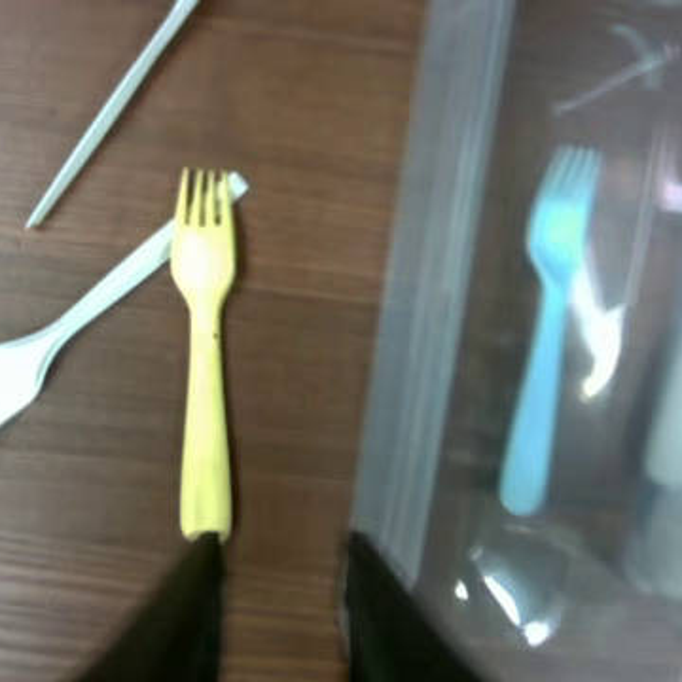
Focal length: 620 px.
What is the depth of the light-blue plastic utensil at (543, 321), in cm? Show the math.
Physical size: about 16.3 cm
Edges: (512, 512), (572, 149)
Size in the image = sqrt((572 - 512)^2 + (512 - 149)^2) = 368 px
Depth = focal length * physical size / size in the image = 620 * 16.3 / 368 = 27.5 cm
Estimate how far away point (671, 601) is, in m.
0.292
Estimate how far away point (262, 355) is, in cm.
26.3
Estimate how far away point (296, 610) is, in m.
0.277
